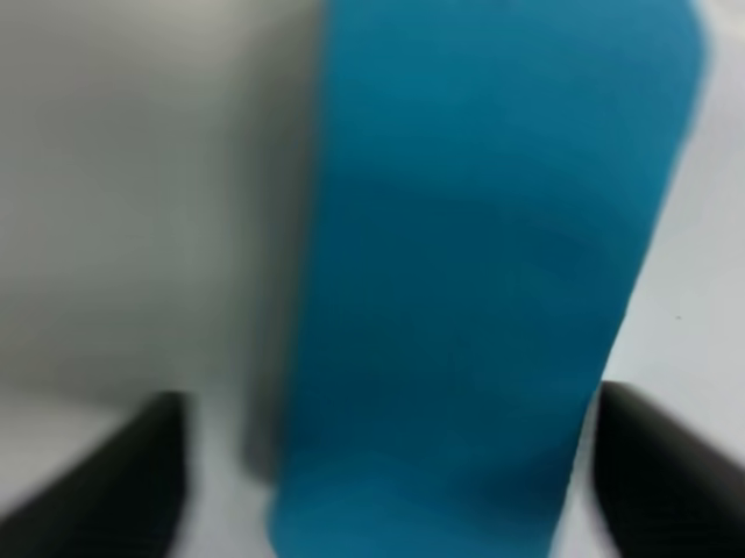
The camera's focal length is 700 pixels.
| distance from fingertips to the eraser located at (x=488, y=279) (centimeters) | 3.5 |
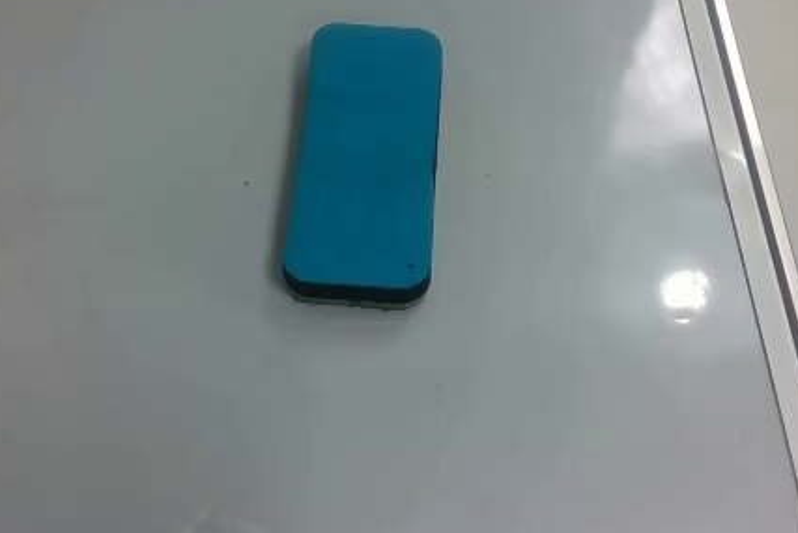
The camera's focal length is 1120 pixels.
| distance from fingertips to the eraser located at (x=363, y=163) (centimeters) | 27.8 |
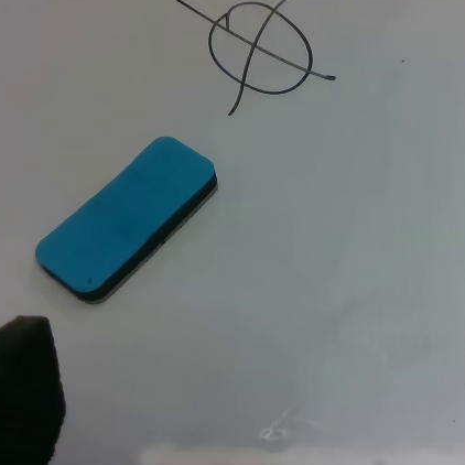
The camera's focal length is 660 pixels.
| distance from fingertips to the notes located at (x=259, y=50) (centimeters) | 40.8 |
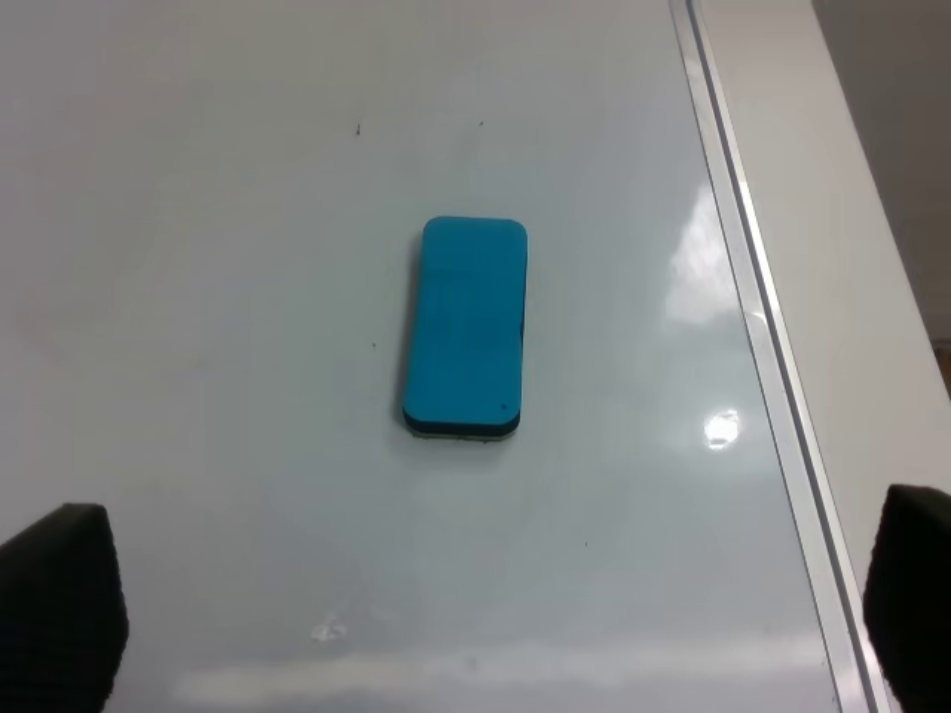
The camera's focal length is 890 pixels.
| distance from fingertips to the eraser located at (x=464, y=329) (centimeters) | 28.0 |
